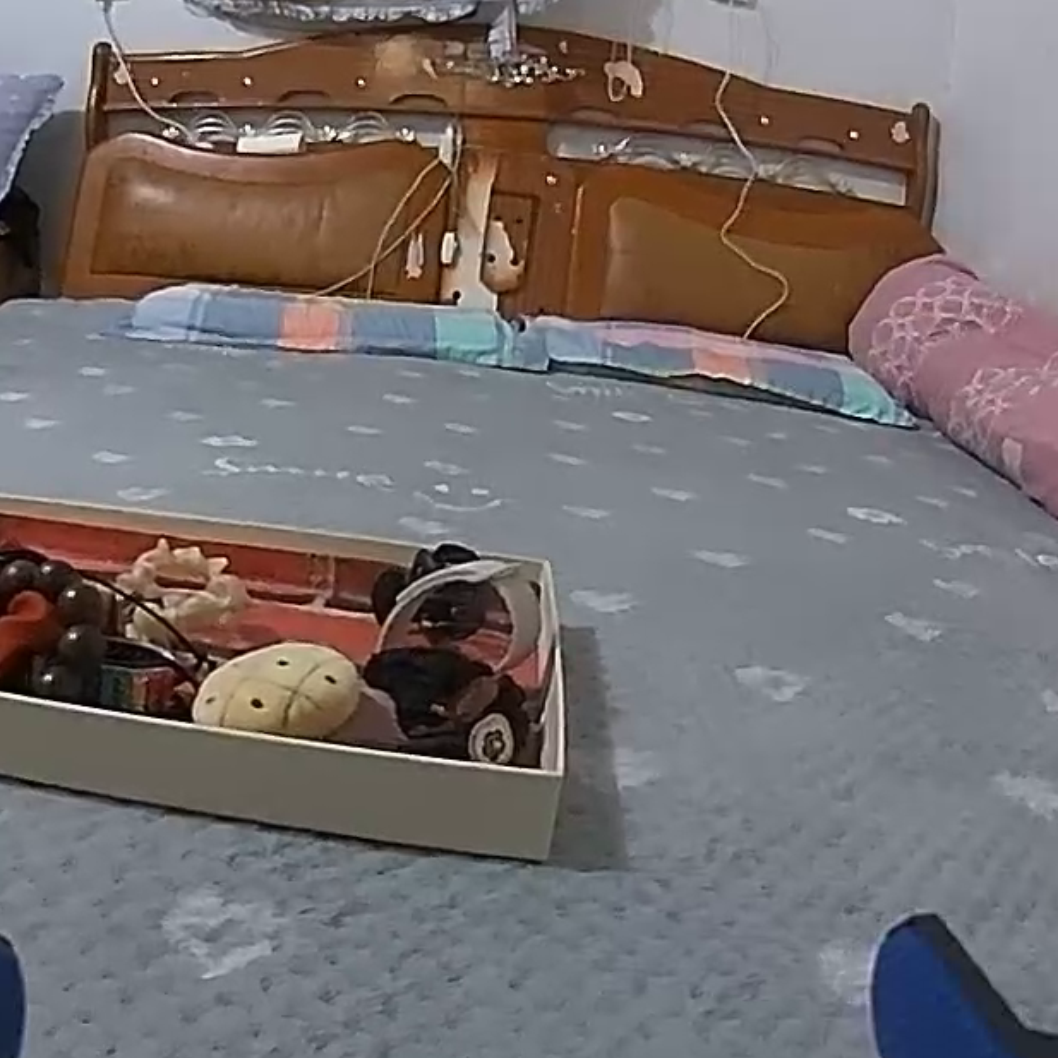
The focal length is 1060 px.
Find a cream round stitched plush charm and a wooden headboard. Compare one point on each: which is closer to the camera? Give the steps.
Cream round stitched plush charm: at (282, 688), depth ~ 37.3 cm
Wooden headboard: at (330, 162), depth ~ 196.7 cm
Compare the depths: 37.3 < 196.7
Closer to the camera: cream round stitched plush charm
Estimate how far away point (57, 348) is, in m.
1.409
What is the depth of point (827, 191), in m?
1.964
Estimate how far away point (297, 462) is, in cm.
87.5
